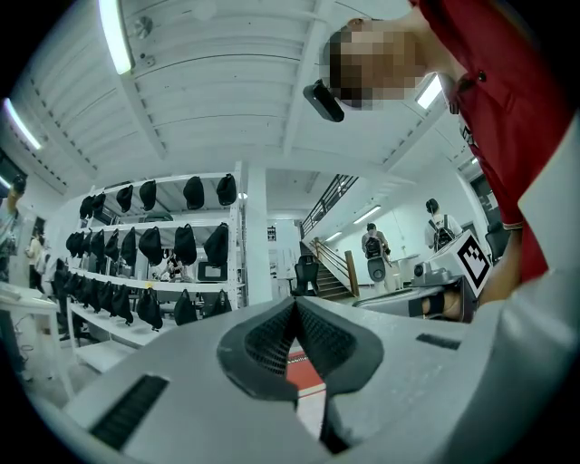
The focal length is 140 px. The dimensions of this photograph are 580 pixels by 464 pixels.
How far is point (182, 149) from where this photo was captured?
1569 millimetres

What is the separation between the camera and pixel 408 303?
4.32 inches

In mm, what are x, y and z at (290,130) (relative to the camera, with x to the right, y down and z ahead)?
(-12, -1282, 1505)

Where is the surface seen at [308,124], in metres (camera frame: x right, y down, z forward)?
(0.236, -1.470, 1.602)

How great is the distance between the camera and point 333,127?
5.419 feet

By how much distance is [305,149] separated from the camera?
2.029 m

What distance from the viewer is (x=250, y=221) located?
142.2 cm

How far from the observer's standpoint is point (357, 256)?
4796mm

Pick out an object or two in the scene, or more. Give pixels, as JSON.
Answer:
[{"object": "red book", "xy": [301, 371]}]

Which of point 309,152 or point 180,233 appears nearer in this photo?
point 180,233

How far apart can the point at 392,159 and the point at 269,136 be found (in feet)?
7.555

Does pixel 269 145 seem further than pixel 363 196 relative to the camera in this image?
No

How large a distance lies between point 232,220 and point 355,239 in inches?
195.15

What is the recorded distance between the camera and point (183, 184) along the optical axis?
99.4 cm

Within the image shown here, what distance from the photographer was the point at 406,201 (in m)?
2.970

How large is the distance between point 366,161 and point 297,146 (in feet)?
4.665

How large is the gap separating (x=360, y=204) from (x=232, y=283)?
4.045m

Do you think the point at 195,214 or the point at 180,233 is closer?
the point at 180,233
